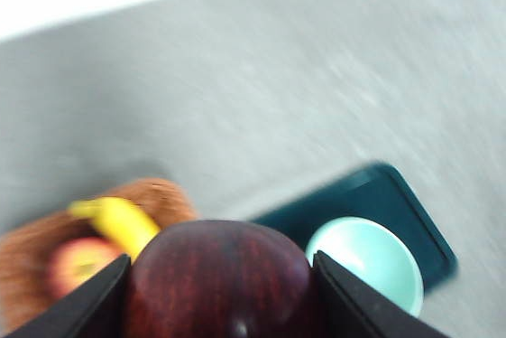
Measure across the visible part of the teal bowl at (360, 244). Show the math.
True span ≈ 12.1 cm
Opposite edges: (318, 230), (422, 283)
Apparent span = √((422 - 318)² + (283 - 230)²) = 117 px
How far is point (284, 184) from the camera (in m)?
0.528
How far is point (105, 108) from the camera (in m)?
0.541
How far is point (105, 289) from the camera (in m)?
0.099
